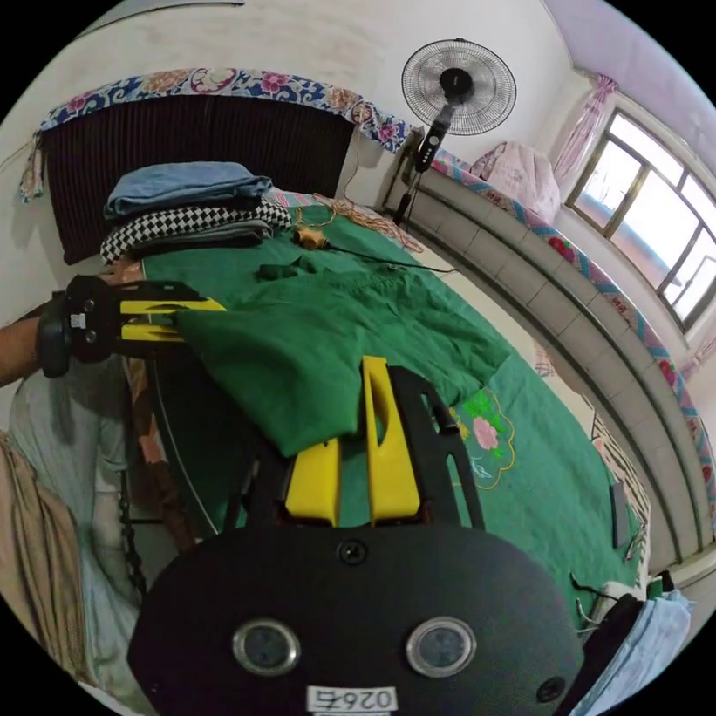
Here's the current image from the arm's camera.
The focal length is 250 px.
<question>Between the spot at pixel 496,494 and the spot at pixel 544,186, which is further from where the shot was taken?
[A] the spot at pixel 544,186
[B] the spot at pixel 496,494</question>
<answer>A</answer>
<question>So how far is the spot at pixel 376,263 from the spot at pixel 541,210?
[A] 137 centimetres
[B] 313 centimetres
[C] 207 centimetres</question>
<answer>C</answer>
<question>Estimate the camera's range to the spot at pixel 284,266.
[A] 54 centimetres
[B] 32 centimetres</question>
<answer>A</answer>
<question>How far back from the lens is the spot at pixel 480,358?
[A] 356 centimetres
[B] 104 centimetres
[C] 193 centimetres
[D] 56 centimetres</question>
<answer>D</answer>
